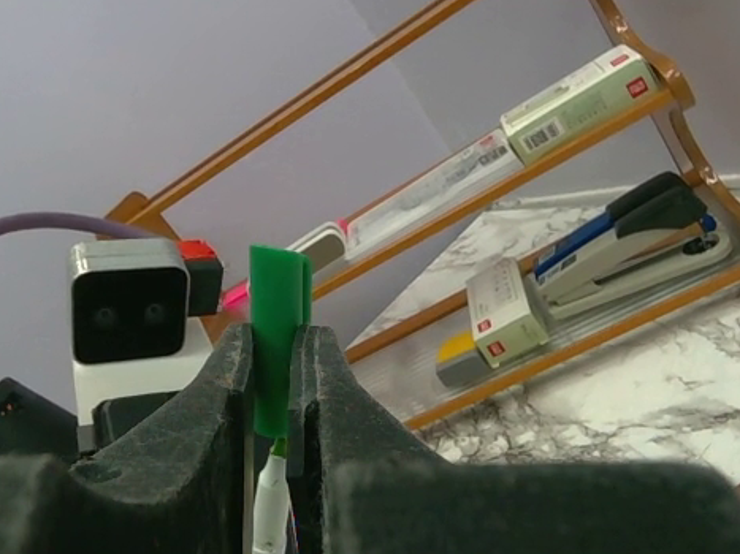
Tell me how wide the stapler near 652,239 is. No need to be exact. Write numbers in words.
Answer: Seven centimetres
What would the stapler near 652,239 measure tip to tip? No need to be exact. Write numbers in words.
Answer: Fourteen centimetres
